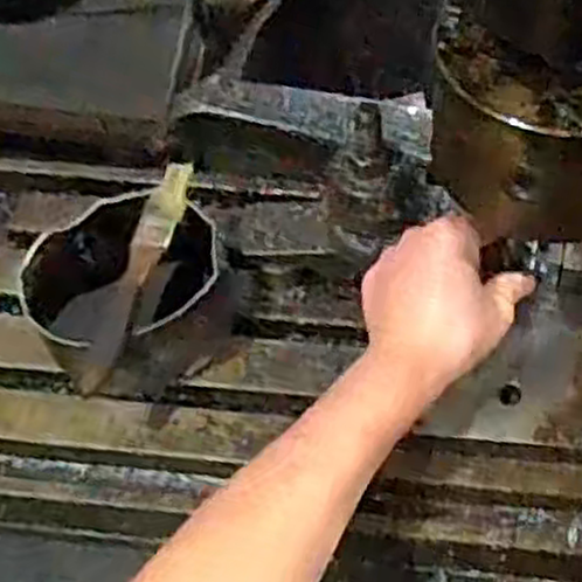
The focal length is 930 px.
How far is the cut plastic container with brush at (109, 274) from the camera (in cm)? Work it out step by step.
Opposite edges: (45, 346), (221, 238)
Real span across the line of sight ≈ 11.9 cm
Span in pixels = √((221 − 45)² + (346 − 238)²) = 206 px
Distance from the camera = focal length × real span ÷ span in pixels = 930 × 11.9 ÷ 206 = 53.7 cm
